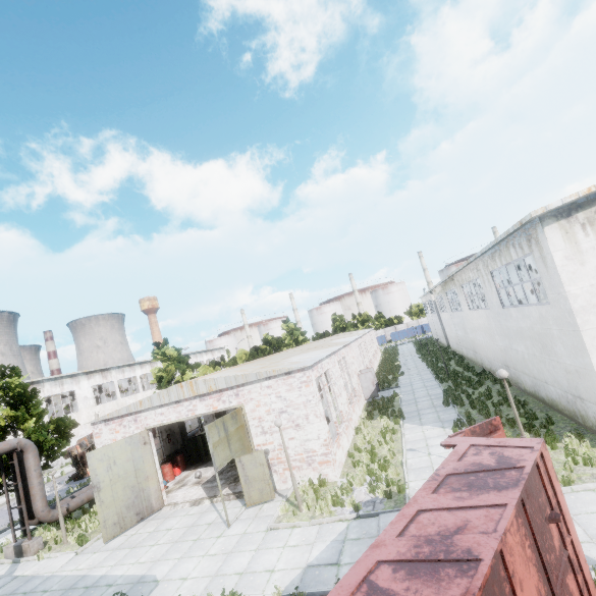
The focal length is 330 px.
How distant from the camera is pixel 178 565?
10.7 m

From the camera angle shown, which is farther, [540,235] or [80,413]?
[80,413]

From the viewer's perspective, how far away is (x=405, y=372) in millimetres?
34556

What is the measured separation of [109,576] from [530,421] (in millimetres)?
17732

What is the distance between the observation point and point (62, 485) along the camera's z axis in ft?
88.8

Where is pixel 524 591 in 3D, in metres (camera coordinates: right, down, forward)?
(2.82, 3.67, 3.92)

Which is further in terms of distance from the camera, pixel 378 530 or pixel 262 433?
pixel 262 433

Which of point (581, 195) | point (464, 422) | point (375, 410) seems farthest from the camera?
point (375, 410)

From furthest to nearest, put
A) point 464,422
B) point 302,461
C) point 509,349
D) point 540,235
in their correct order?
point 509,349
point 464,422
point 302,461
point 540,235

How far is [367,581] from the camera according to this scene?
3.78m

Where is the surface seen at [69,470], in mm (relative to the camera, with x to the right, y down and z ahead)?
(-22761, 17319, 32147)

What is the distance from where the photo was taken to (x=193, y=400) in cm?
1584

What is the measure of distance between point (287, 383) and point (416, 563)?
10.9 meters

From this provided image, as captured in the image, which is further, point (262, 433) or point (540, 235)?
point (262, 433)

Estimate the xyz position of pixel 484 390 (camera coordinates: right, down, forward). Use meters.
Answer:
(11.08, 5.59, 19.09)

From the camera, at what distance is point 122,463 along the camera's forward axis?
15153 millimetres

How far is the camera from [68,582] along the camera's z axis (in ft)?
38.1

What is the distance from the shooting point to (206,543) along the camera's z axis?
11.6 m

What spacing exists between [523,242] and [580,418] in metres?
7.12

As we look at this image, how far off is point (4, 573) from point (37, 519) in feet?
8.45

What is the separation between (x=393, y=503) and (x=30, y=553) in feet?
54.8

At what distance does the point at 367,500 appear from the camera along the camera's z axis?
11.3 m

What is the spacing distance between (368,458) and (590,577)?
9.78 meters
